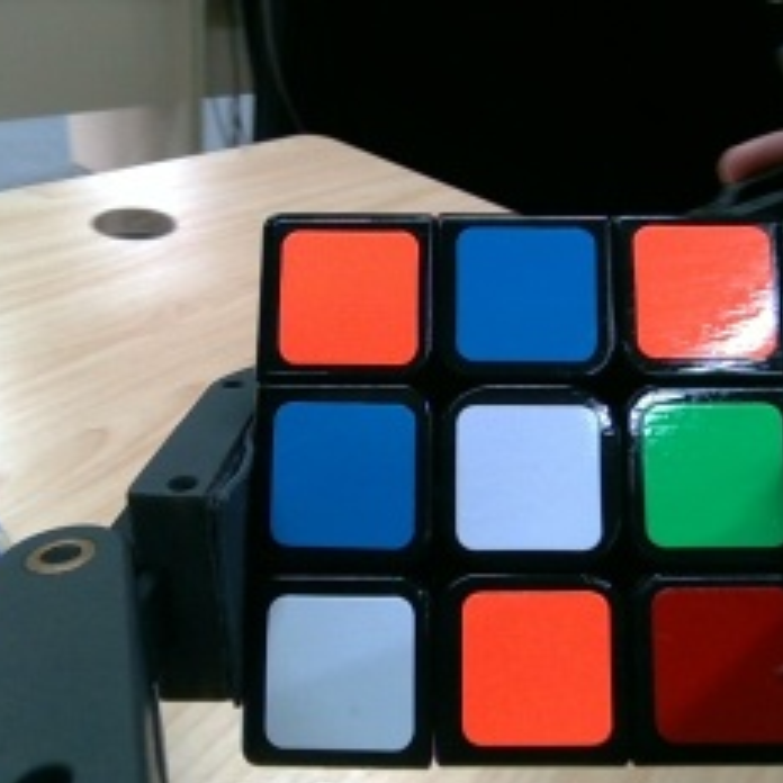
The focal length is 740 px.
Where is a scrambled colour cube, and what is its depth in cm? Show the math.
Location: (528, 491)
Edges: (531, 217), (531, 761)
Apparent size = 761 - 217 = 544 px
Actual size ≈ 6.1 cm
Distance from the camera = focal length · actual size / apparent size = 740 · 6.1 / 544 = 8.3 cm
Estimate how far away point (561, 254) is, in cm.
8.6
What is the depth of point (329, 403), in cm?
8.4
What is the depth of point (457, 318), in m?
0.085
